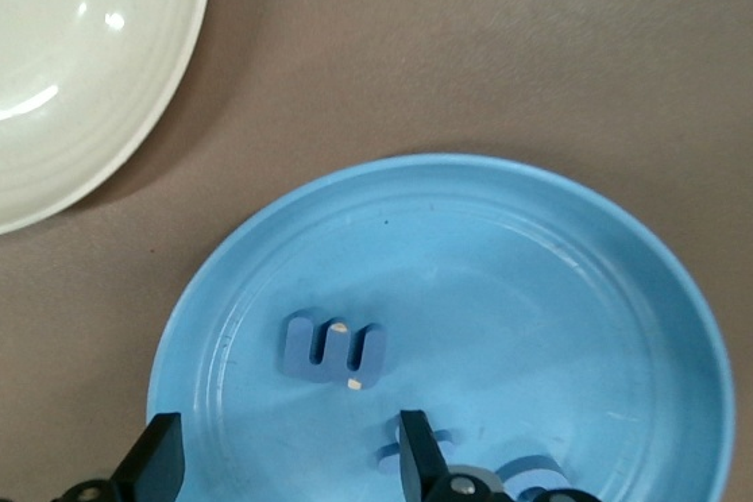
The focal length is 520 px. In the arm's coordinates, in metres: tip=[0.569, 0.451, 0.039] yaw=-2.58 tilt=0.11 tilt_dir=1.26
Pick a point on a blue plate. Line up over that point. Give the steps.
Blue plate: at (563, 281)
Going straight down, the gripper lands at: (302, 383)
Offset right in the image ≈ 0.095 m
Offset up in the image ≈ 0.040 m
Image right, in the arm's axes = (cos(yaw), sin(yaw)) = (cos(-2.58), sin(-2.58)) = (-0.846, -0.533)
Image up, in the arm's axes = (-sin(yaw), cos(yaw)) = (0.533, -0.846)
Move = offset right * image right + offset up * image up = 0.095 * (-0.846, -0.533) + 0.040 * (0.533, -0.846) = (-0.059, -0.084) m
New position = tip + move = (0.569, 0.451) + (-0.059, -0.084) = (0.510, 0.367) m
Distance to move = sqrt((-0.059)^2 + (-0.084)^2) = 0.103 m
Lined up before the move (within 0.02 m)? 0.103 >= 0.02, so no
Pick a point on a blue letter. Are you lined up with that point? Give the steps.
Blue letter: at (333, 348)
Going straight down, the gripper lands at: (302, 383)
Offset right in the image ≈ 0.013 m
Offset up in the image ≈ 0.014 m
Image right, in the arm's axes = (cos(yaw), sin(yaw)) = (cos(-2.58), sin(-2.58)) = (-0.846, -0.533)
Image up, in the arm's axes = (-sin(yaw), cos(yaw)) = (0.533, -0.846)
Move = offset right * image right + offset up * image up = 0.013 * (-0.846, -0.533) + 0.014 * (0.533, -0.846) = (-0.004, -0.019) m
New position = tip + move = (0.569, 0.451) + (-0.004, -0.019) = (0.565, 0.432) m
Distance to move = sqrt((-0.004)^2 + (-0.019)^2) = 0.019 m
Lined up (within 0.02 m)? 0.019 < 0.02, so yes
